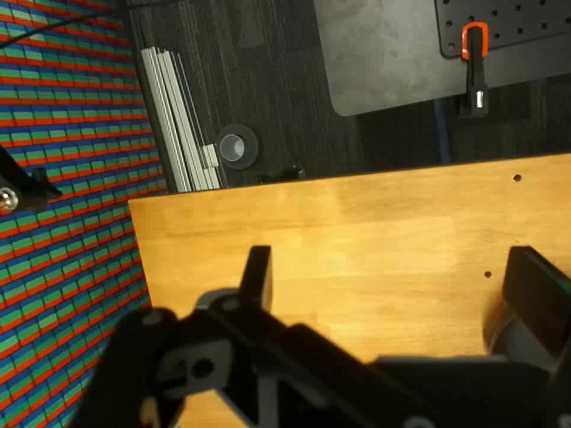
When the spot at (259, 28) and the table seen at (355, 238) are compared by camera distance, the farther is the spot at (259, 28).
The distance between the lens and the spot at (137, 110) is 1.29 m.
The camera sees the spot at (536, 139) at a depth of 1.18 m.
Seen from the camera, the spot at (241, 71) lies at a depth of 1.37 m.
